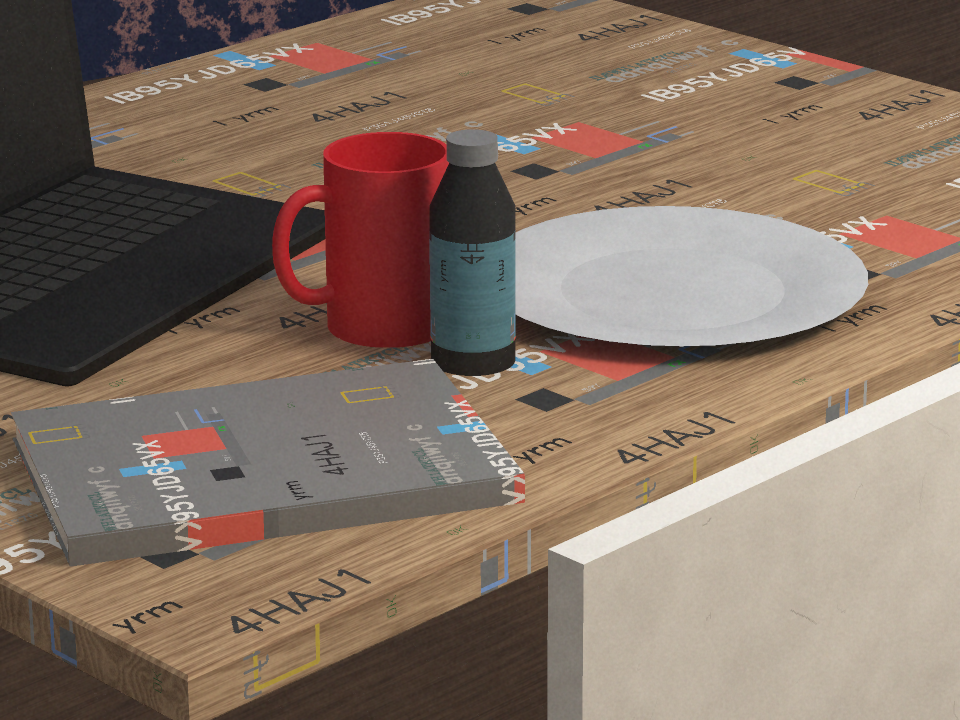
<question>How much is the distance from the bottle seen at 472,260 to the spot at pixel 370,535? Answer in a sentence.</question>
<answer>As the crow flies, the bottle seen at 472,260 to the spot at pixel 370,535 is 0.23 m.</answer>
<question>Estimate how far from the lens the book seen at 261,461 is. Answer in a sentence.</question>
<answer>The camera is separated from the book seen at 261,461 by 1.70 m.</answer>
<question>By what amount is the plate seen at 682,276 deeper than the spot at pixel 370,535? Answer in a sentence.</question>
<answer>Seen from the camera, the plate seen at 682,276 lies further off than the spot at pixel 370,535 by about 0.34 m.</answer>
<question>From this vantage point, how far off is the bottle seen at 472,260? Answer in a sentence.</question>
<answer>From where the picture was taken, the bottle seen at 472,260 is about 1.83 m away.</answer>
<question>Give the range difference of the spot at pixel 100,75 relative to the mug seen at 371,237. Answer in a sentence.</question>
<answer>The depth of the spot at pixel 100,75 minus the depth of the mug seen at 371,237 comes out to 2.89 m.</answer>
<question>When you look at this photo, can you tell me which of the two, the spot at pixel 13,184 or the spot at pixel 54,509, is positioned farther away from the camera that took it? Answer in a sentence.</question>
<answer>For the spot at pixel 13,184 versus the spot at pixel 54,509, the deeper object is the spot at pixel 13,184.</answer>
